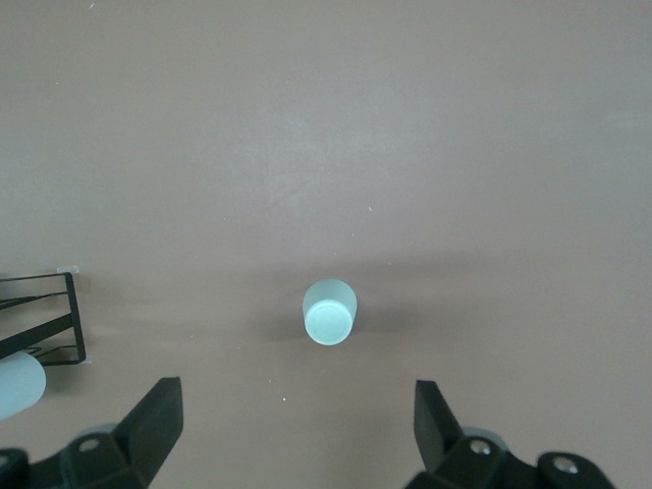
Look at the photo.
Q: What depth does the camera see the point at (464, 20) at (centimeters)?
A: It's 50.5 cm away.
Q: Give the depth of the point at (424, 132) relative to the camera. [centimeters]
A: About 52.2 cm.
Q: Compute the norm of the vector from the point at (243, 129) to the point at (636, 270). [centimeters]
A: Close to 56.9 cm.
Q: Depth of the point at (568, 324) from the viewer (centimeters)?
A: Roughly 54.8 cm from the viewpoint.
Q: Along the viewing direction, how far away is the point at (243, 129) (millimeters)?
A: Somewhere near 527 mm.
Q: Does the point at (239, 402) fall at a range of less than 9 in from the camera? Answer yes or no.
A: no
